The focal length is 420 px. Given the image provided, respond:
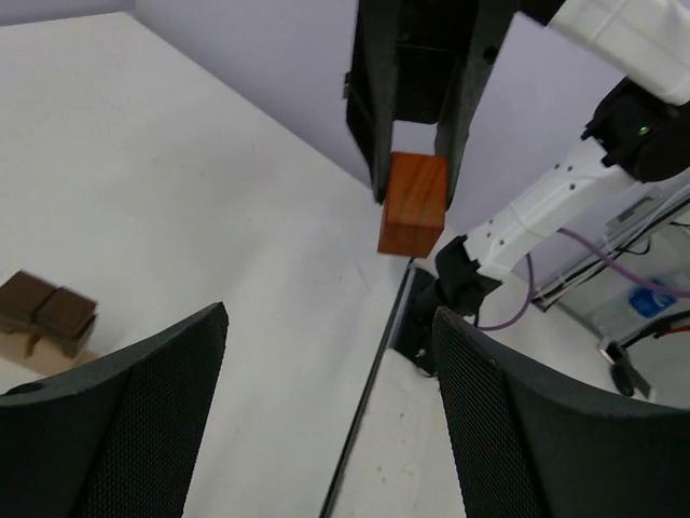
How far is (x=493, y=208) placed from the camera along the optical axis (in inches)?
33.10

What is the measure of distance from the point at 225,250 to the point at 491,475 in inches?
19.78

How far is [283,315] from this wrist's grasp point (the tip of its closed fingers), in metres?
0.395

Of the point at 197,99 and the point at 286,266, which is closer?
the point at 286,266

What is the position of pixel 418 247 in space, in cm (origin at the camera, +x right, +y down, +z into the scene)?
(3.9, -0.7, 21.8)

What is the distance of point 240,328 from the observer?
19.35 inches

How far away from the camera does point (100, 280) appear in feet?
1.442

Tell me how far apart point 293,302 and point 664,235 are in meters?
0.734

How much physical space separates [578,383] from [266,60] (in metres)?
0.839

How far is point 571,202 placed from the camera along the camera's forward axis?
1.527 ft

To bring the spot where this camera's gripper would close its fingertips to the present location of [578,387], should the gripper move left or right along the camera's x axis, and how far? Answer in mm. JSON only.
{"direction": "right", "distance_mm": 50}

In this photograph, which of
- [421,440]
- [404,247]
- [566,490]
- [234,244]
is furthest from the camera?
[234,244]

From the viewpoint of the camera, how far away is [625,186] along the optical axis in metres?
0.442

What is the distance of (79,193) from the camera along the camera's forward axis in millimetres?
489

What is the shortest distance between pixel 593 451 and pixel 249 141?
743 millimetres

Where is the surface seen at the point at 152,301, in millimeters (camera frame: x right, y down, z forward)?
(-207, 43, 454)

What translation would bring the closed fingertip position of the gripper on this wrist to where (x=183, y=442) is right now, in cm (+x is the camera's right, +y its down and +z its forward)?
(-3.7, 3.1, -3.7)

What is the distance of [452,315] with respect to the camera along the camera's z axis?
0.130 metres

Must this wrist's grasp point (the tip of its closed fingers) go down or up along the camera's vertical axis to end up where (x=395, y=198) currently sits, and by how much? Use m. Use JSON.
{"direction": "up", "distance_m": 0.049}

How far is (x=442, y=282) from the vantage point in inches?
23.08

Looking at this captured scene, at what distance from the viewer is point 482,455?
0.095 metres

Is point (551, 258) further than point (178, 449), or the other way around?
point (551, 258)

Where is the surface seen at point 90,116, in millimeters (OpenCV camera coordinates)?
(-349, -200, 575)

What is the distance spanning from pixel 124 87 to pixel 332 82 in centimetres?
35.3

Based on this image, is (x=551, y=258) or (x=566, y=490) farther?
(x=551, y=258)

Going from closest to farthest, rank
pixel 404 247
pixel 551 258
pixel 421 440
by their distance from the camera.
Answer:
pixel 404 247 → pixel 421 440 → pixel 551 258

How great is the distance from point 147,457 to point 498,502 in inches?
2.96
